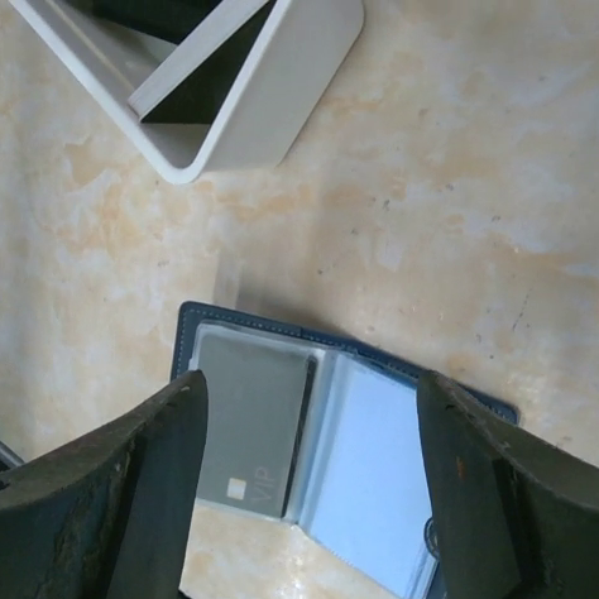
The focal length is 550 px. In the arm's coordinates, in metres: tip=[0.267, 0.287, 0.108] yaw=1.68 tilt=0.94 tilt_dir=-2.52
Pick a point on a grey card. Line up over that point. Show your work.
Grey card: pixel (257, 373)
Spot straight below the gripper: (439, 340)
Offset right in the image ≈ -0.077 m
Offset up in the image ≈ -0.019 m
Image right, in the arm's axes = (cos(yaw), sin(yaw)) = (cos(1.68), sin(1.68)) = (-0.109, 0.994)
Image up, in the arm's axes = (-sin(yaw), cos(yaw)) = (-0.994, -0.109)
Move = offset right · image right + offset up · image up = -0.077 · (-0.109, 0.994) + (-0.019) · (-0.994, -0.109) = (0.027, -0.074) m
New position = tip + move = (0.267, 0.287) + (0.027, -0.074) = (0.294, 0.213) m
Length of the move = √(0.027² + (-0.074)²) = 0.079 m
Lined up to begin with (within 0.02 m)? 0.079 ≥ 0.02, so no
